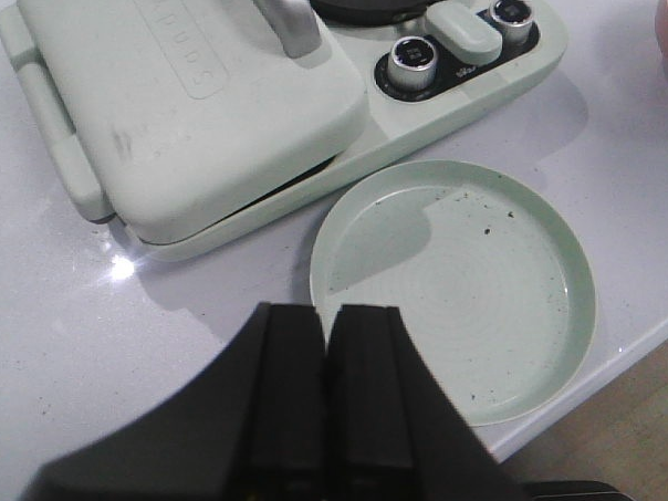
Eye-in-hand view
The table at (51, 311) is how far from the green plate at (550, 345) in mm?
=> 329
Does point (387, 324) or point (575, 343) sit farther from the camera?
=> point (575, 343)
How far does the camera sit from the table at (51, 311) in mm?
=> 368
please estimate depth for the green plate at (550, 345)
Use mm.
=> 355
